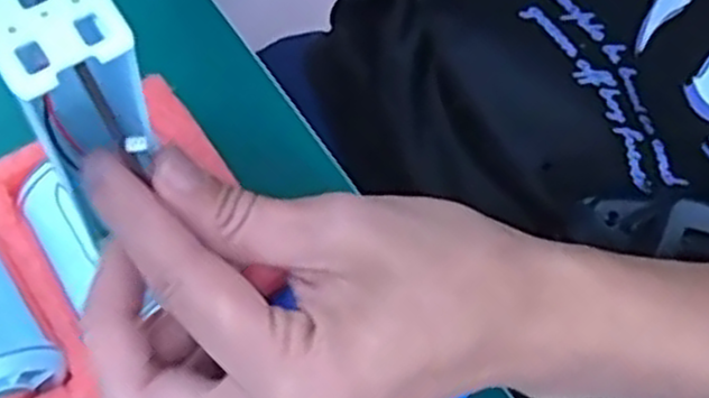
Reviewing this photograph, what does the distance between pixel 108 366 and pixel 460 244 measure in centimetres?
9.1

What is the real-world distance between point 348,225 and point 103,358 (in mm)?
68

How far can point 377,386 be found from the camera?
0.636ft

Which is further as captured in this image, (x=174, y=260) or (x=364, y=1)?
(x=364, y=1)

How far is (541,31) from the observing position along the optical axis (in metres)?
0.327

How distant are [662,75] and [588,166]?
0.156 ft

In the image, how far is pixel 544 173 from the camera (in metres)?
0.332

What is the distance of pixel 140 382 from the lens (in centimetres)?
19.7

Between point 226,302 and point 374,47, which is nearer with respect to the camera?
point 226,302

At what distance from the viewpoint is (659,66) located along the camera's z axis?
0.969 ft

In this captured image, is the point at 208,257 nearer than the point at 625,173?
Yes

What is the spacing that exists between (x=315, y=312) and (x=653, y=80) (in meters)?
0.166

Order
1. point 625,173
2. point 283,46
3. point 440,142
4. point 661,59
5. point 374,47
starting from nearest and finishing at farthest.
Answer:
point 661,59 < point 625,173 < point 440,142 < point 374,47 < point 283,46

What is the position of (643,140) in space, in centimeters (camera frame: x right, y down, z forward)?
(10.3, -2.1, 31.3)

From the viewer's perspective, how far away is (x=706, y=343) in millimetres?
226

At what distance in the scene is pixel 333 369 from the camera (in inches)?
7.35

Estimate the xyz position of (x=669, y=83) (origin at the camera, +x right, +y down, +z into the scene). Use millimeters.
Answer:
(104, -38, 294)

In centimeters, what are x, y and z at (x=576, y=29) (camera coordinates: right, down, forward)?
(8.0, -6.1, 31.9)

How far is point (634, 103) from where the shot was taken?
31.1cm

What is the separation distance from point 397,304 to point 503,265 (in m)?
0.031

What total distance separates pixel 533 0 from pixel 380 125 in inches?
5.05

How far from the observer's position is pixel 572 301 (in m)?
0.219

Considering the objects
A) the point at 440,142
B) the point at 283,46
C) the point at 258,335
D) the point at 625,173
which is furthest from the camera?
the point at 283,46
